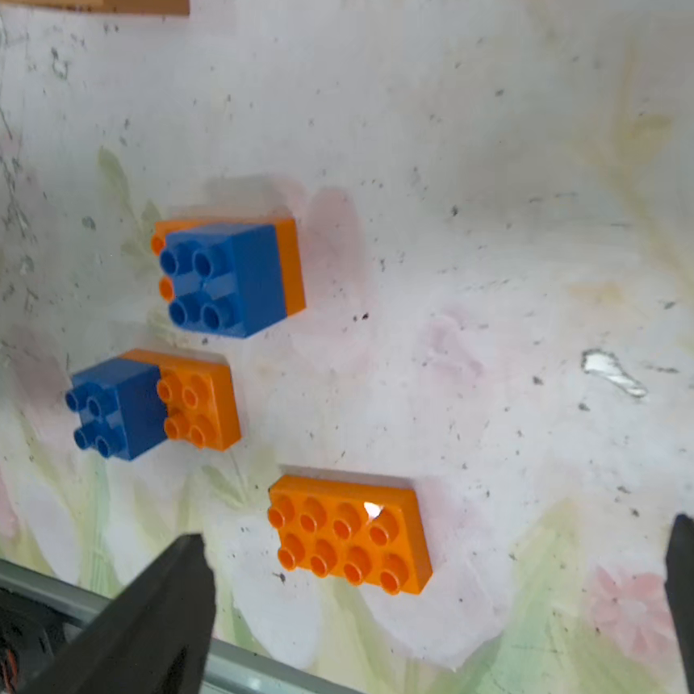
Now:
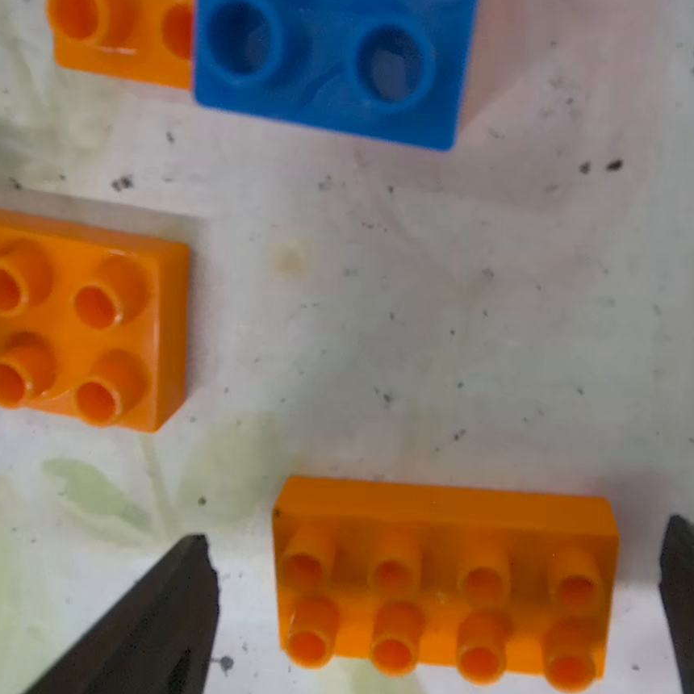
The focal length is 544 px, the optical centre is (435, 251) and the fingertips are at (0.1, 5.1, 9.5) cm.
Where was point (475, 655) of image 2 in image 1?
[347, 569]
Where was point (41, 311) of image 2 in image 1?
[177, 400]
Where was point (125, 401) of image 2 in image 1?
[207, 437]
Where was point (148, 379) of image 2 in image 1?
[215, 427]
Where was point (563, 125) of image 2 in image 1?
[341, 300]
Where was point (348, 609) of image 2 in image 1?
[305, 543]
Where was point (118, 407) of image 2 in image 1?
[204, 439]
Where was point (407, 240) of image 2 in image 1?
[300, 357]
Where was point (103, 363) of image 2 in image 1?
[197, 420]
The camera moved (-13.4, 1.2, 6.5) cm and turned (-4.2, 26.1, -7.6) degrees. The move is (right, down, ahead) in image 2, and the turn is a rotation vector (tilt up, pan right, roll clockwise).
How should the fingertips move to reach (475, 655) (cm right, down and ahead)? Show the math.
Same point in image 1: (347, 569)
Lens distortion: small
Corrected for the turn = (347, 569) rotated by (4.2, -26.1, 7.6) degrees = (11, 546)
Parallax in x = 11 - 475 = -464 px
Pixels from centre = 11 - 435 = -424 px
Depth = (focal length * move right - pixels from centre * move ahead) / parallax = (544 * (-13.4) - (-424) * 6.5) / (-464) = (-7289.6 - (-2756)) / (-464) = -4533.6 / (-464) = 9.8 cm
Right of the camera ≈ 0.7 cm
Down from the camera ≈ 6.8 cm
From the fingertips = (right, down, depth) - fingertips = (0.7, 6.8, 9.8) - (0.1, 5.1, 9.5) = (0.6, 1.7, 0.3) cm
Between the fingers? maybe
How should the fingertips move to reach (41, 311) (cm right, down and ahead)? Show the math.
Same point in image 1: (177, 400)
Lens distortion: small
Corrected for the turn = (177, 400) rotated by (4.2, -26.1, 7.6) degrees = (-264, 343)
Parallax in x = -264 - 41 = -305 px
Pixels from centre = -264 - 435 = -699 px
Depth = (focal length * move right - pixels from centre * move ahead) / parallax = (544 * (-13.4) - (-699) * 6.5) / (-305) = (-7289.6 - (-4543.5)) / (-305) = -2746.1 / (-305) = 9.0 cm
Right of the camera = (x - centre x) * depth / focal length = (41 - 435) * 9.0 / 544 = -6.5 cm
Down from the camera = (y - centre y) * depth / focal length = (311 - 251) * 9.0 / 544 = 1.0 cm
From the fingertips = (right, down, depth) - fingertips = (-6.5, 1.0, 9.0) - (0.1, 5.1, 9.5) = (-6.6, -4.1, -0.5) cm
Between the fingers? no
